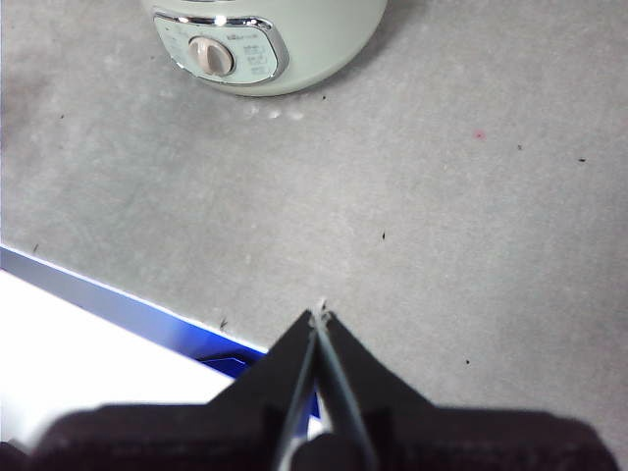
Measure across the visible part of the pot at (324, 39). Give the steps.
Actual size: about 18.6 cm
Opposite edges: (165, 48), (362, 48)
Apparent size = 362 - 165 = 197 px
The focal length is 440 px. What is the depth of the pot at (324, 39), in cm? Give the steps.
Distance = focal length * actual size / apparent size = 440 * 18.6 / 197 = 41.5 cm
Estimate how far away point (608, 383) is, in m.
0.325
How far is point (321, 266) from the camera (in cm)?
39.0
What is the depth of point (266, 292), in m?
0.389
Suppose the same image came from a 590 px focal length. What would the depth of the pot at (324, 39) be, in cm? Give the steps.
Distance = focal length * actual size / apparent size = 590 * 18.6 / 197 = 55.7 cm
